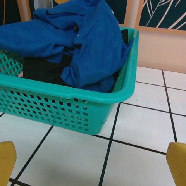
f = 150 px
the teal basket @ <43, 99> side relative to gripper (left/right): left
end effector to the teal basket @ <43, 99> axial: 106 millimeters
